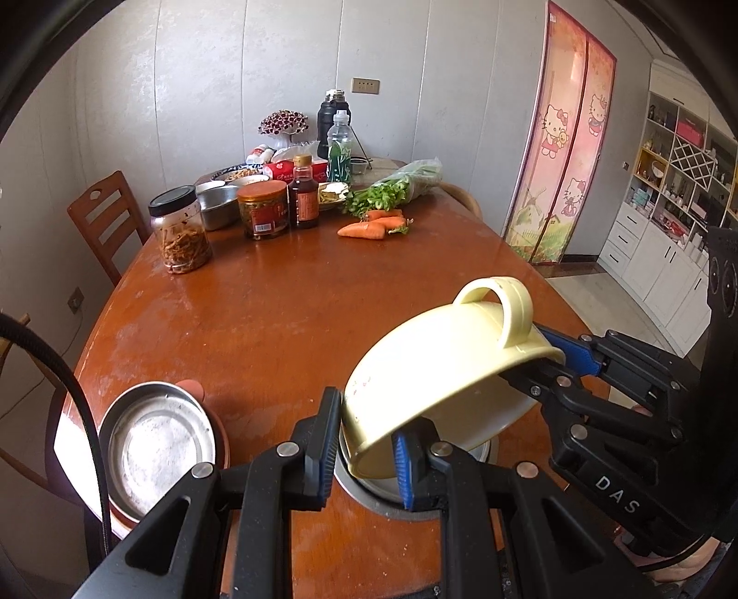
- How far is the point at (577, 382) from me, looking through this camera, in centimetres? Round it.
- approx. 9 cm
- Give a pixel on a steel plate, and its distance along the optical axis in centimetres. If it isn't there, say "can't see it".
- (157, 443), 20 cm
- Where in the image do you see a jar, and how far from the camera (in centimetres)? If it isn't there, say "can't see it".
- (180, 231), 38 cm
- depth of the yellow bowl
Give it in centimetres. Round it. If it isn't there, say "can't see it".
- approx. 9 cm
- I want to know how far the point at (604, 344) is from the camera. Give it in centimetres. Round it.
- approx. 11 cm
